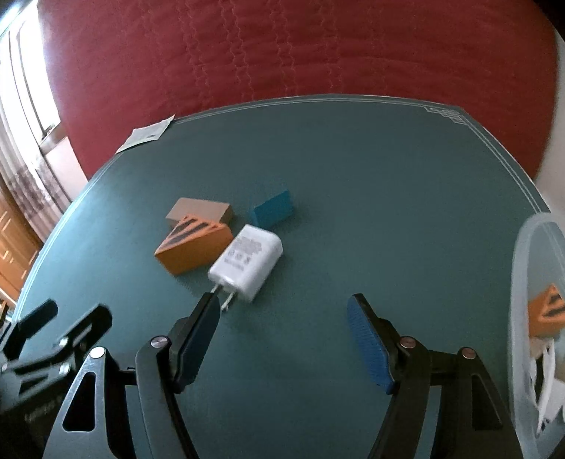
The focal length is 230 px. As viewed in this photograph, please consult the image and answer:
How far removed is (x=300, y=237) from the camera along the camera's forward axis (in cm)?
16.7

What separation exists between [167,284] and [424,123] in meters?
0.383

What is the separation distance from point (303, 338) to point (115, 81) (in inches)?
27.56

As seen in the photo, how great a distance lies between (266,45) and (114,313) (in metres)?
0.502

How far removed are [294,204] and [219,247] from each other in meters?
0.073

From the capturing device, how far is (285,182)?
0.695 feet

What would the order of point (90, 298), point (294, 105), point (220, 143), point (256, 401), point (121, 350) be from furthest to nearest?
1. point (294, 105)
2. point (220, 143)
3. point (90, 298)
4. point (121, 350)
5. point (256, 401)

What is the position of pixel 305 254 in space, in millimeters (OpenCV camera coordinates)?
(16, 17, 156)

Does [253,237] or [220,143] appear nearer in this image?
[253,237]

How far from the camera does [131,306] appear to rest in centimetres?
14.7

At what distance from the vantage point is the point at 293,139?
0.882 feet

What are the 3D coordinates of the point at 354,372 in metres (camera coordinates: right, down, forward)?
(0.039, 0.077, 0.101)

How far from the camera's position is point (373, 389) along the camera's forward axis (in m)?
0.093

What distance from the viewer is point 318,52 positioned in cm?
35.3

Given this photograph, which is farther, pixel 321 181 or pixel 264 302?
pixel 321 181

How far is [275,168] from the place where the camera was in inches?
9.08

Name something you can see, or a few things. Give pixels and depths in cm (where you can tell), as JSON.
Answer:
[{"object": "translucent bowl", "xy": [522, 281]}, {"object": "orange striped wedge", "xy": [194, 246], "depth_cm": 14.7}, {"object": "tan block", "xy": [200, 211]}, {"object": "blue block", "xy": [273, 208], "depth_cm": 16.7}, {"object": "green table", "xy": [356, 207], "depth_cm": 17.8}, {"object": "white plug charger", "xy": [246, 264], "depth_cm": 13.2}]

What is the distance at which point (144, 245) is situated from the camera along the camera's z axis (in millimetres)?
189
